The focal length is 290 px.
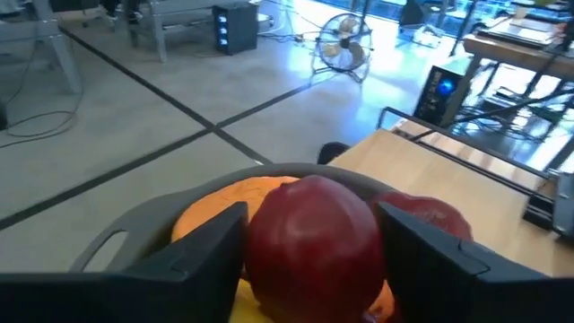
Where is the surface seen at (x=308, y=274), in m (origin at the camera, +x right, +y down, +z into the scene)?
(0.005, 0.030, 0.080)

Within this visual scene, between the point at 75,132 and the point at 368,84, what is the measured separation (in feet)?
8.542

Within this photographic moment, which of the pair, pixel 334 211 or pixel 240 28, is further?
pixel 240 28

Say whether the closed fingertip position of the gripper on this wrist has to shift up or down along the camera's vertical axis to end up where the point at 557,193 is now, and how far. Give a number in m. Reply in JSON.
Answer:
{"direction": "down", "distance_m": 0.034}

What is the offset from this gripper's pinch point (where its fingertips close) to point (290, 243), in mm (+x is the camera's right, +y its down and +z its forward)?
(-10, 3, -27)

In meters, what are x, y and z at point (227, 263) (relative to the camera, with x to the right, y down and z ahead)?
(-0.017, 0.027, 0.079)

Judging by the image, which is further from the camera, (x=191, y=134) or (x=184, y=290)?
(x=191, y=134)

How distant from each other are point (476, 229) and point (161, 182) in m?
1.700

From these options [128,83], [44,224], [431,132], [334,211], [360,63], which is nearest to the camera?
[334,211]

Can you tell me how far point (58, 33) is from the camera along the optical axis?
2.180m

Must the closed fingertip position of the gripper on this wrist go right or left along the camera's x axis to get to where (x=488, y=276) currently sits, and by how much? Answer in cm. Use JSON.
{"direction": "right", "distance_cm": 2.9}

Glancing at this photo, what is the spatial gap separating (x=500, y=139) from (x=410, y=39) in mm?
2806

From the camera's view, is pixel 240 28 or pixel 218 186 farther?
pixel 240 28

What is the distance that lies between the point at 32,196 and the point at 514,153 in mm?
3035

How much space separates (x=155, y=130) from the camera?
2.117m

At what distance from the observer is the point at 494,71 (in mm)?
2426

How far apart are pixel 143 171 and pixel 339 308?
6.288ft

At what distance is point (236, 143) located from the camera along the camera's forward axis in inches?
81.38

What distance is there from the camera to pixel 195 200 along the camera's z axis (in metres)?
0.176

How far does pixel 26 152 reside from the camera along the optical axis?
1.819 m

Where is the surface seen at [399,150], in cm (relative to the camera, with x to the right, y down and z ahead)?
(14.5, -1.9, 37.9)

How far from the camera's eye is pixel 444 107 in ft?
7.007

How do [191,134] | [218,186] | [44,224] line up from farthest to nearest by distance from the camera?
[191,134] > [44,224] > [218,186]

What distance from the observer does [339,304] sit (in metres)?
0.082

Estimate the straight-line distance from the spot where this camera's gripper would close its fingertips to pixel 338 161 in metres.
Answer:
0.250

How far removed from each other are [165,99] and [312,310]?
2.724 m

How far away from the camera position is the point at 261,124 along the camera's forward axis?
7.521 ft
